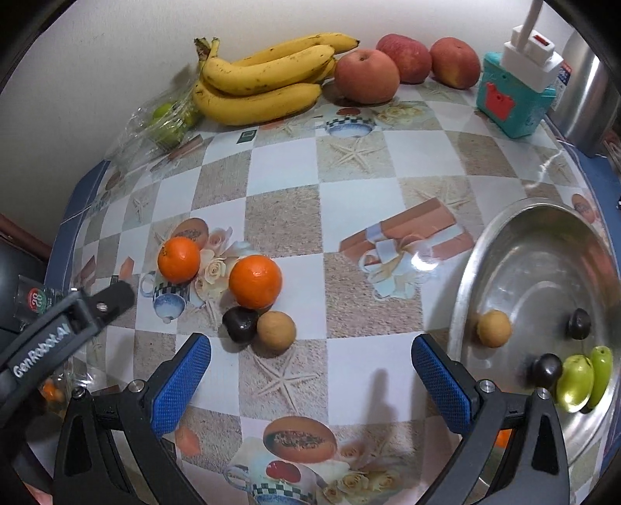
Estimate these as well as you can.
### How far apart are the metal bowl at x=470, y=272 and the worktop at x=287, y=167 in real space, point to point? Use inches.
6.8

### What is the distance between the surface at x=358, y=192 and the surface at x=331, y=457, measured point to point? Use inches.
7.9

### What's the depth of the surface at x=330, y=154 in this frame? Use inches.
7.9

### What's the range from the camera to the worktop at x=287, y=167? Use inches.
8.0

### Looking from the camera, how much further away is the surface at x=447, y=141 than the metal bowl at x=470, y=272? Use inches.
2.5

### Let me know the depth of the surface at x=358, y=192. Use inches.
7.1

